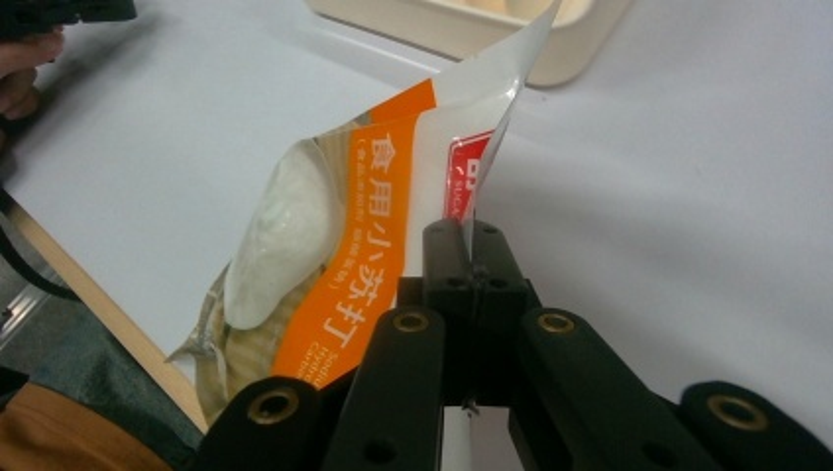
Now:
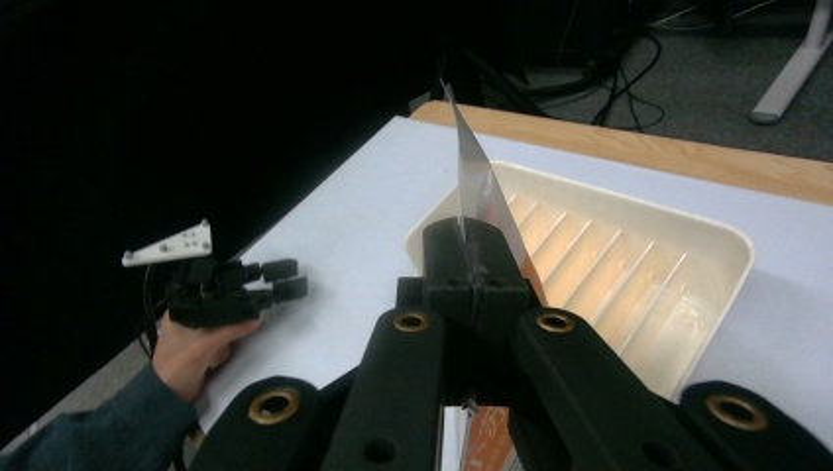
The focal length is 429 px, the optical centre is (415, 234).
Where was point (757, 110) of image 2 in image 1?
out of view
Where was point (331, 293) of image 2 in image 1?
[172, 19]
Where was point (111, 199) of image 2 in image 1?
out of view
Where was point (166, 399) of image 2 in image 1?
out of view
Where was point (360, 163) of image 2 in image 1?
out of view
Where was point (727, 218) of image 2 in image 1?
out of view
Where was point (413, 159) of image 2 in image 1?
out of view
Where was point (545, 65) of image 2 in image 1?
out of view
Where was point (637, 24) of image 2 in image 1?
out of view
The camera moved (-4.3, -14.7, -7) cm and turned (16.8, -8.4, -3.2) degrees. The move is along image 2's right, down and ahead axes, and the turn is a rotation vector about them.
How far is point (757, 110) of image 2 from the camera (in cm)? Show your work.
Match in image 1: out of view, so can't triangulate
Estimated depth ~ 127.7 cm
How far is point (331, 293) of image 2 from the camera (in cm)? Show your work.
Match in image 1: (172, 19)
Lens distortion: small
Without the rotation = (172, 19) rotated by (-16.8, 8.4, 3.2) degrees = (274, 159)
Parallax in y = 159 - 293 = -134 px
Pixels from centre = 159 - 234 = -75 px
Depth = (focal length * move down - pixels from centre * move ahead) / parallax = (429 * (-14.7) - (-75) * (-7)) / (-134) = (-6306.3 - 525) / (-134) = -6831.3 / (-134) = 51.0 cm
